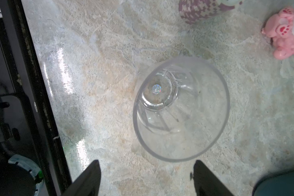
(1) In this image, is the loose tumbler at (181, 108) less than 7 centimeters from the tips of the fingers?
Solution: no
